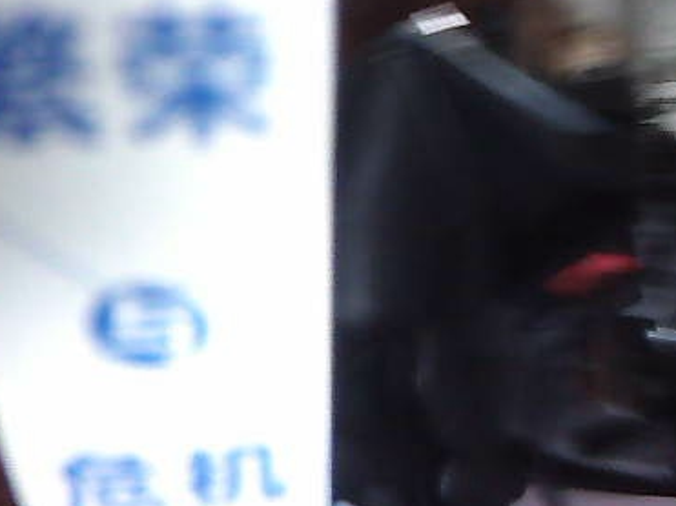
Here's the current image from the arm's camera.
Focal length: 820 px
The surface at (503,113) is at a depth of 23 cm.
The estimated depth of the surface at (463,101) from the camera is 24 cm.
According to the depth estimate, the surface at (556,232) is 24 cm from the camera.
